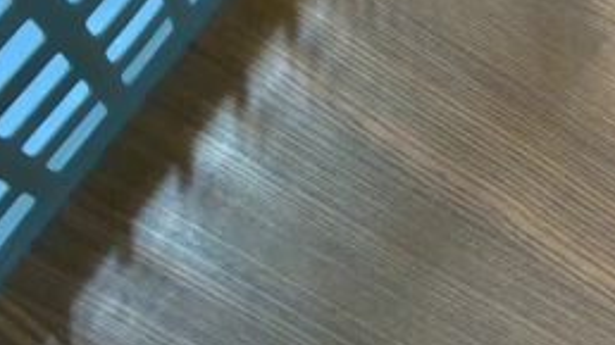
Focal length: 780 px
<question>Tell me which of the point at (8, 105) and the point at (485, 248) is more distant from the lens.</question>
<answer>point at (485, 248)</answer>
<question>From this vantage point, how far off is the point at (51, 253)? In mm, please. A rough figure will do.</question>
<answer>320</answer>
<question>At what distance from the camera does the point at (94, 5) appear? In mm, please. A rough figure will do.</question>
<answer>227</answer>
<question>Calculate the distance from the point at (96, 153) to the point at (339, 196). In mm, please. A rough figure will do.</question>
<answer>89</answer>
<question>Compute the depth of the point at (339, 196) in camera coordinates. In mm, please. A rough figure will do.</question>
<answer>313</answer>
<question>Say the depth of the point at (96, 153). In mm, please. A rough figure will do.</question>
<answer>300</answer>
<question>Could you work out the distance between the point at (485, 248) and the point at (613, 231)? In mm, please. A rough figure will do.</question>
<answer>53</answer>
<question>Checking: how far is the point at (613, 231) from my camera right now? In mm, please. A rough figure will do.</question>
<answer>296</answer>
